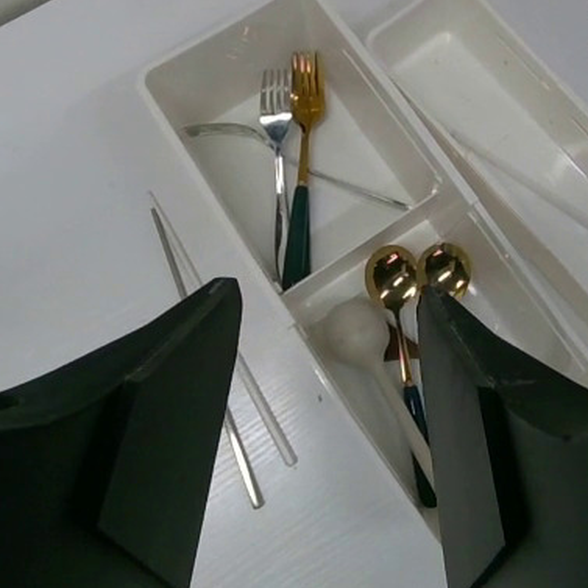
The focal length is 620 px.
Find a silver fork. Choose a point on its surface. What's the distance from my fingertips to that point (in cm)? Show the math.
Where the fingertips would meet: pixel (324, 295), depth ≈ 14.9 cm
Silver fork: pixel (275, 92), depth ≈ 47.4 cm
Forward = object depth - fingertip depth = 47.4 - 14.9 = 32.5 cm
Right of the fingertips ≈ -5.1 cm
Down from the fingertips ≈ -12.0 cm
Distance = sqrt(forward^2 + right^2 + down^2) = sqrt(32.5^2 + (-5.1)^2 + (-12.0)^2) = 35.0 cm
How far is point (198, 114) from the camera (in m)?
0.47
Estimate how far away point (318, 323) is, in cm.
44.1
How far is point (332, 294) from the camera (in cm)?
44.8
